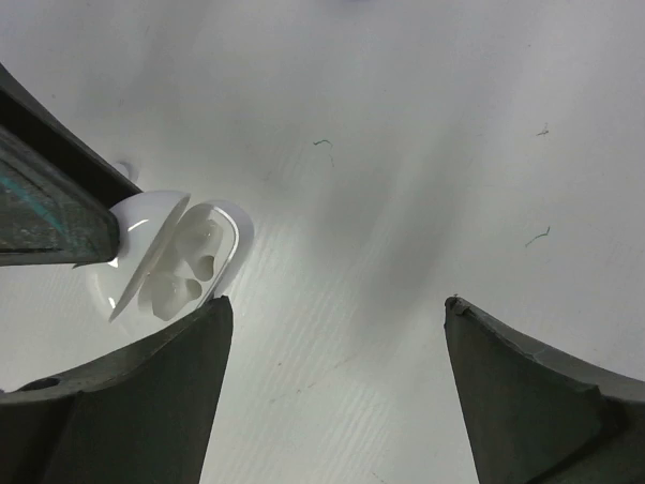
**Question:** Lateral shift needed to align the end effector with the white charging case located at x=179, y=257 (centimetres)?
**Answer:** left by 4.6

